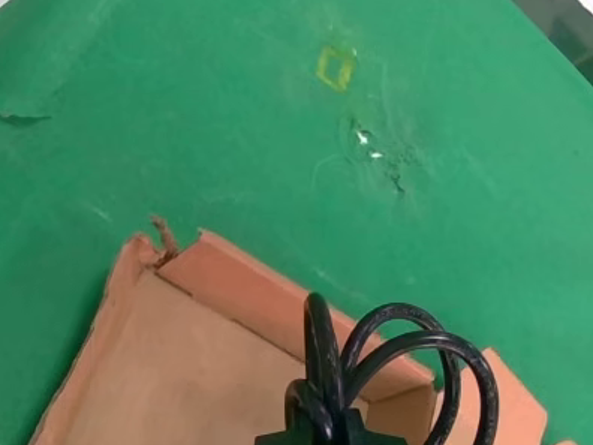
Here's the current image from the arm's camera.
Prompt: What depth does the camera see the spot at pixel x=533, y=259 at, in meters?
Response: Close to 0.571 meters.

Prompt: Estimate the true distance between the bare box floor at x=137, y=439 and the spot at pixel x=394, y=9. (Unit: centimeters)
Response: Somewhere around 44.8 centimeters.

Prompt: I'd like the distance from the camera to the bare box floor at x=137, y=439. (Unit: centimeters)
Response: Its depth is about 29.5 centimeters.

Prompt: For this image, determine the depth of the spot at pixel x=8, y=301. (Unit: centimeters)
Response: Maybe 28.1 centimeters.

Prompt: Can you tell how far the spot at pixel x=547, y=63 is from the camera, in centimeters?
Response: It's roughly 72.3 centimeters from the lens.

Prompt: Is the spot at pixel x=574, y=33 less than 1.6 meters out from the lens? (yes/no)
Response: No

